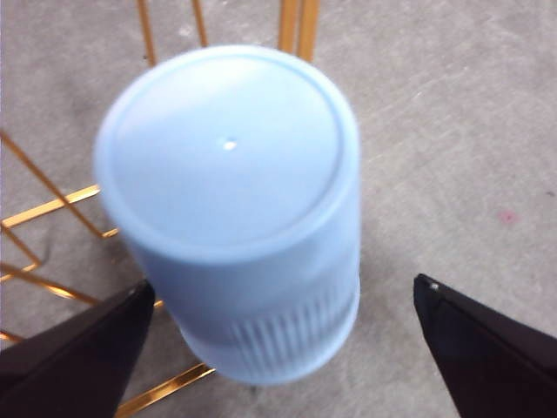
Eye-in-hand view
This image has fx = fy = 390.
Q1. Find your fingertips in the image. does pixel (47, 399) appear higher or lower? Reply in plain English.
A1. Pixel (47, 399) is lower in the image.

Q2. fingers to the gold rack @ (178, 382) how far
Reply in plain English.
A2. Around 10.1 centimetres, I'd say.

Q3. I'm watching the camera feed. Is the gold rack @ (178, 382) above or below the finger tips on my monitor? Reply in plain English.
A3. In the shot, the gold rack @ (178, 382) is below the finger tips.

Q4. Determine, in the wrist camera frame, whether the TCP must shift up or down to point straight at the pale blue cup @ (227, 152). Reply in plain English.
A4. Camera frame says up.

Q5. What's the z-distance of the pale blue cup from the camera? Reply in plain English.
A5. The depth is 8.6 centimetres.

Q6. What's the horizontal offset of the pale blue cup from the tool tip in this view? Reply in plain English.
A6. Maybe 1.2 centimetres to the left.

